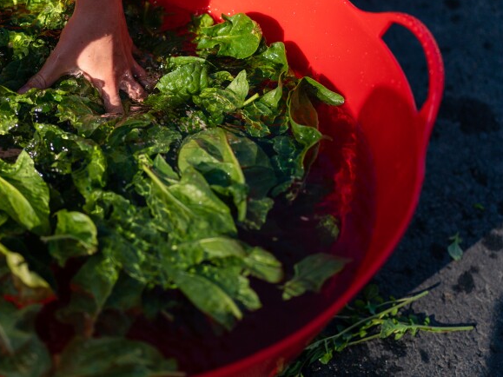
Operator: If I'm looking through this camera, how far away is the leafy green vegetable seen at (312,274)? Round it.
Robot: about 71 centimetres
